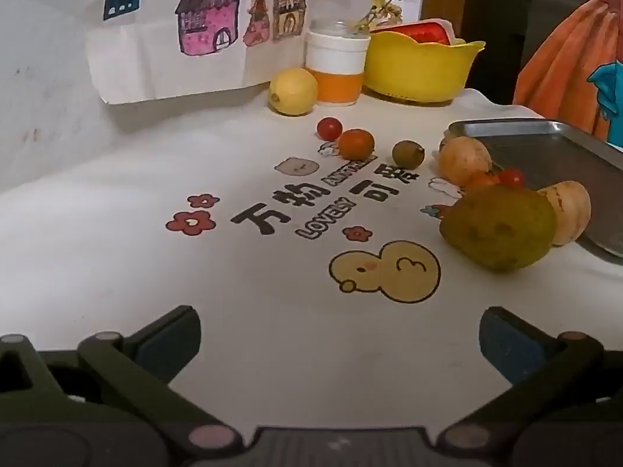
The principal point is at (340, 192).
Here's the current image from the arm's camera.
With the camera at the origin and axes x right, y down, z forward, what are the coordinates of the lemon in centimeters? [-5.3, -12.1, 47.2]
